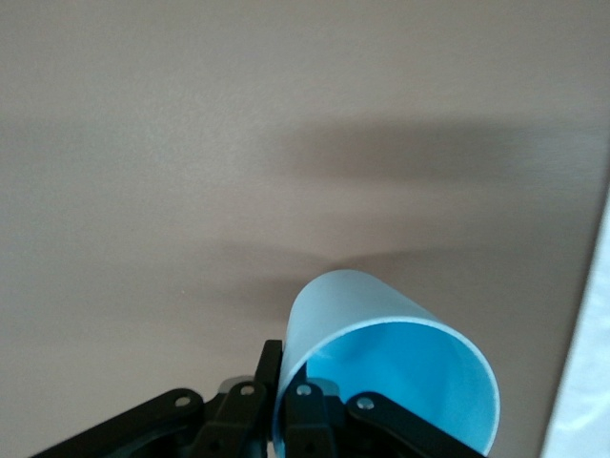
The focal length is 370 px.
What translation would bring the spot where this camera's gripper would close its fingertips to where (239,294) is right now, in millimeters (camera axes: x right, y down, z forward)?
(-32, -25, 64)

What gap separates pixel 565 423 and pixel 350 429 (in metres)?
0.20

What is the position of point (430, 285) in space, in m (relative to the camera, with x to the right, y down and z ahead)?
(0.072, 0.031, 0.218)

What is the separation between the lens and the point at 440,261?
21.4 centimetres

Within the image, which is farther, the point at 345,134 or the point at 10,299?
the point at 10,299

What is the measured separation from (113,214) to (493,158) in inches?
8.71

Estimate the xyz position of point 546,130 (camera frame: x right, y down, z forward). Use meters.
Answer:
(0.127, -0.055, 0.195)

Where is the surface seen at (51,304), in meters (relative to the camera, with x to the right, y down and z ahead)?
(-0.167, 0.047, 0.239)

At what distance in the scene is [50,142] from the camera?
216 millimetres

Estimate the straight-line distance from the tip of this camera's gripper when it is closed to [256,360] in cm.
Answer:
7.8

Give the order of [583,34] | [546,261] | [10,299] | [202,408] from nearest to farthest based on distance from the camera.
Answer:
[202,408] → [583,34] → [546,261] → [10,299]

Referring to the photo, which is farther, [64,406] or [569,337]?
[64,406]

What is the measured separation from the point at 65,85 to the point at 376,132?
17.7 cm

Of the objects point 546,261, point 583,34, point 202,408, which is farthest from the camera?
point 546,261

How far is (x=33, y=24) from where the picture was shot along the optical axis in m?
0.20

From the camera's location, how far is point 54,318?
24.1 centimetres

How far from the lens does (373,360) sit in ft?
0.67

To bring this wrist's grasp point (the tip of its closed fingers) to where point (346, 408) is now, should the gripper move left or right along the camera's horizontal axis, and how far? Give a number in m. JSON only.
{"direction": "right", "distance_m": 0.022}

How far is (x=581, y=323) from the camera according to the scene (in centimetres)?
21.5

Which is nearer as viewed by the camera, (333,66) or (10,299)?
(333,66)

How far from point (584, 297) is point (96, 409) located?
0.32 m

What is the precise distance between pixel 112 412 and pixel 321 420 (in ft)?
0.73

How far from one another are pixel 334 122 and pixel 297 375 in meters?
0.13

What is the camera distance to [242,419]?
98 millimetres

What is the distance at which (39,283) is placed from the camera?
9.31 inches

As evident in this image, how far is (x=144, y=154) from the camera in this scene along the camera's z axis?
213 mm

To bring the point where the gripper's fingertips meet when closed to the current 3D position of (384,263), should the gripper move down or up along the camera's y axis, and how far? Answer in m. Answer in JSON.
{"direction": "up", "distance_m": 0.044}
